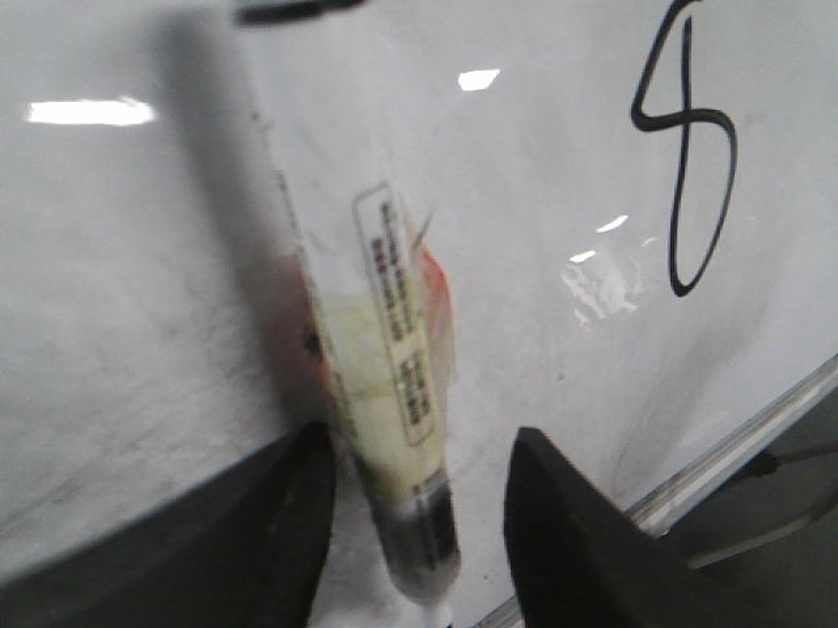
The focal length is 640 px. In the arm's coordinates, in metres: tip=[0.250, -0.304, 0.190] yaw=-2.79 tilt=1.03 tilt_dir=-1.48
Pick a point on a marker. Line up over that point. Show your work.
Marker: pixel (394, 446)
Spot straight below the gripper: (383, 495)
Error right in the picture: about -0.015 m
Error up in the picture: about -0.007 m (measured parallel to the ground, though from here the point appears above the landing spot)
Picture right, in the arm's axes = (cos(yaw), sin(yaw)) = (cos(-2.79), sin(-2.79)) = (-0.939, -0.344)
Picture up, in the arm's axes = (-sin(yaw), cos(yaw)) = (0.344, -0.939)
Move = error right * picture right + error up * picture up = -0.015 * (-0.939, -0.344) + (-0.007) * (0.344, -0.939) = (0.012, 0.012) m
Target = tip + move = (0.250, -0.304) + (0.012, 0.012) = (0.262, -0.292) m
Length of the move = sqrt(0.012^2 + 0.012^2) = 0.017 m
Lined up to begin with (within 0.02 m)? 0.017 < 0.02, so yes
